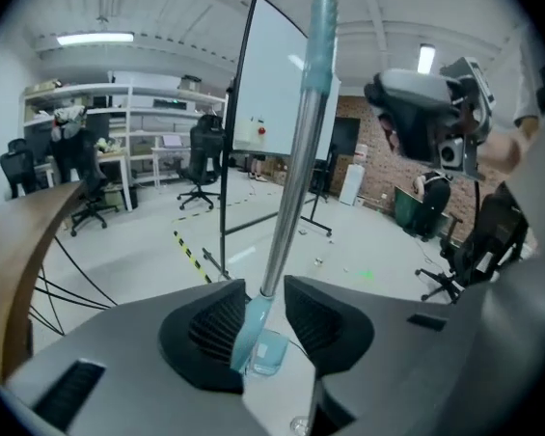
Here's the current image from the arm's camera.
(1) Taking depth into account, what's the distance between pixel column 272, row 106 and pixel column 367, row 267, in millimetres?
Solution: 1510 mm
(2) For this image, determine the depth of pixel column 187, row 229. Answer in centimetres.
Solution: 135.5 cm
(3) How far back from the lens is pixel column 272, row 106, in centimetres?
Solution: 63.1 cm
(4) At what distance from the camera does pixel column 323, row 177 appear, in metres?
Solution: 1.516 m
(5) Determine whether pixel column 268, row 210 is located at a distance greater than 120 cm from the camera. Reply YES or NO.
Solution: YES
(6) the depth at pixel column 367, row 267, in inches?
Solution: 48.2 in
